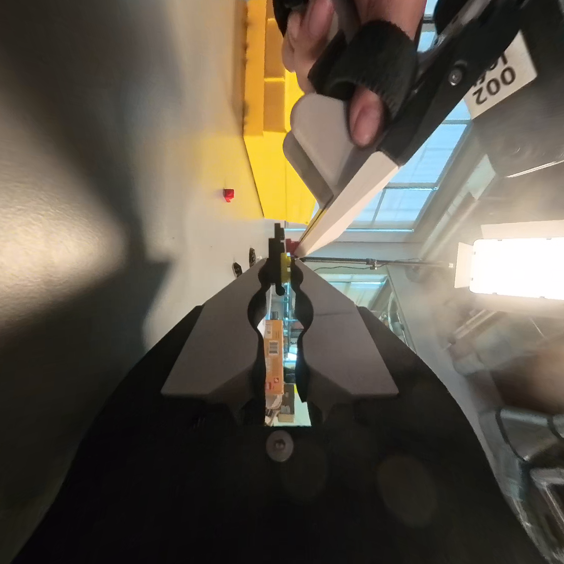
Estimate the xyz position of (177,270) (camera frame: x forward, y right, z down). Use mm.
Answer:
(121, -54, -6)

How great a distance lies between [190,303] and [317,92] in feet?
0.43

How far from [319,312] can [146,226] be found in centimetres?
7.6

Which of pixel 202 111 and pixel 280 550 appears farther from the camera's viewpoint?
pixel 202 111

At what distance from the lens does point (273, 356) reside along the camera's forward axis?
520 mm

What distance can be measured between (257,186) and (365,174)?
30.9 centimetres

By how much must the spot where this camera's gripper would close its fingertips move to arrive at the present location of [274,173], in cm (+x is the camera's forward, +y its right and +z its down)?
(19.0, -1.1, -14.4)

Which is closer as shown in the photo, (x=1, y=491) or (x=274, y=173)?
(x=1, y=491)

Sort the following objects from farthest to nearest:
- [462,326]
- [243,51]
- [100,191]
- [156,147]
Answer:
[462,326]
[243,51]
[156,147]
[100,191]

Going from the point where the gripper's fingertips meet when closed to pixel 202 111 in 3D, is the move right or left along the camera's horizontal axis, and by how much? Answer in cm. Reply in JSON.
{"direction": "left", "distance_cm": 5.1}

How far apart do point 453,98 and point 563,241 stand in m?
1.10

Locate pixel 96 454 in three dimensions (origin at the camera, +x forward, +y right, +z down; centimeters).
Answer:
(5.2, -4.1, 3.8)

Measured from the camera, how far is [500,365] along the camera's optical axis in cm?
224.5

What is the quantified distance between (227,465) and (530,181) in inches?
127.43

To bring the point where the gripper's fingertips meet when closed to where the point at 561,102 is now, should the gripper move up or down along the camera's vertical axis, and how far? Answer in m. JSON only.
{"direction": "up", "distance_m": 0.080}

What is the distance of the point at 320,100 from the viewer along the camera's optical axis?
4.48 inches

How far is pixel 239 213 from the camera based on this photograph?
0.27 m

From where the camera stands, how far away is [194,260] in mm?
142

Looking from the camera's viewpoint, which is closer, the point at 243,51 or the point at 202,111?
the point at 202,111

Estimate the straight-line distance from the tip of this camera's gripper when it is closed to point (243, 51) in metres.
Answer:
0.29

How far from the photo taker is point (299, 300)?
4.06 inches

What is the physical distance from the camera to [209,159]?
0.17m

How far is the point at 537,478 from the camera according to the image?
6.275ft

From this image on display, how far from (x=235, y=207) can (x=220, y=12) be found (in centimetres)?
14.9

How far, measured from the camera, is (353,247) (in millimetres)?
3839

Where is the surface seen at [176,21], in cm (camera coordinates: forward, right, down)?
(11.5, -5.1, -12.6)

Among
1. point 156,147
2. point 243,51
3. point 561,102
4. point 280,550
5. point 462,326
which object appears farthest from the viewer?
point 462,326
